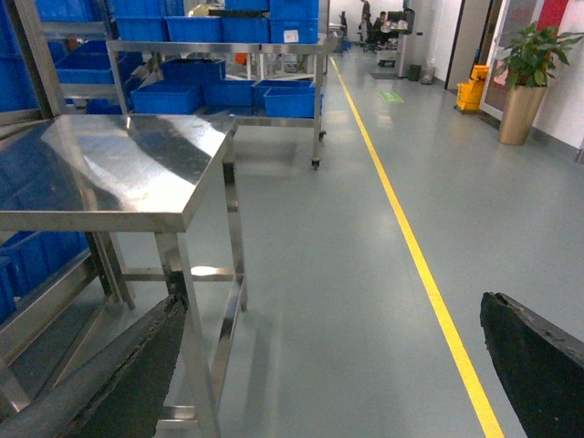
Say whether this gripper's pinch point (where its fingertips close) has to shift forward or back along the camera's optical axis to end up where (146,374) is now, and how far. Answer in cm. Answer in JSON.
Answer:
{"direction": "back", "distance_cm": 2.2}

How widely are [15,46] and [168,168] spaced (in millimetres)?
713

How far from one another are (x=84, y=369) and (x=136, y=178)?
2.302 ft

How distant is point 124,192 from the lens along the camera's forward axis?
2.134 ft

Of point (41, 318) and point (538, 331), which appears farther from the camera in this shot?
point (41, 318)

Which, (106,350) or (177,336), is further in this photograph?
(177,336)

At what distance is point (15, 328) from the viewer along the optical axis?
3.372 feet

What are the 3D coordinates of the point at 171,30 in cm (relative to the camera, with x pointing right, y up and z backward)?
(-86.7, 134.1, -248.1)

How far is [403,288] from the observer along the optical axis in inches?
64.82

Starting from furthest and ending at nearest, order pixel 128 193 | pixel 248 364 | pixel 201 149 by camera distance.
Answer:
pixel 248 364, pixel 201 149, pixel 128 193

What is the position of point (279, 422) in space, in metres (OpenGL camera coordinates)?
(-0.057, -0.587, -1.098)

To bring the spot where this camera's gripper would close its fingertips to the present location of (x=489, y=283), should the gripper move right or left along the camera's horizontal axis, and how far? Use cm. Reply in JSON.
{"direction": "right", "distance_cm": 87.4}

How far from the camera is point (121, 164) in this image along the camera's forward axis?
0.773m

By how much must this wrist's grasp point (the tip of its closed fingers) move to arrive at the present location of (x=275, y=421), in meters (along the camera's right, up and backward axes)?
(-0.080, -0.562, -1.002)

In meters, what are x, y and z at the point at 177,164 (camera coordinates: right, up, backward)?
(-0.256, 0.133, -0.775)

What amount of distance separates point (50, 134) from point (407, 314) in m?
1.364

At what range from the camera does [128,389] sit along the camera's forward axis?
73mm

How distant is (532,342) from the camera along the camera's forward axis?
0.081m

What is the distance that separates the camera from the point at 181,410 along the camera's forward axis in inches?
36.60

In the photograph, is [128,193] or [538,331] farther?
[128,193]

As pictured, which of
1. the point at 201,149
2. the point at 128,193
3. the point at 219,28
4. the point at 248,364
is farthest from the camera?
the point at 219,28

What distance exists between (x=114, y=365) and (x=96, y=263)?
1.499m

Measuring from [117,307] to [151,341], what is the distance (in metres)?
1.628

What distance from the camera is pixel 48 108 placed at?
1.085 m

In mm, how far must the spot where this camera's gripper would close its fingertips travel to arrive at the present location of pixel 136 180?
690

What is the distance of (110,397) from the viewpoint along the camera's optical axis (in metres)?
0.067
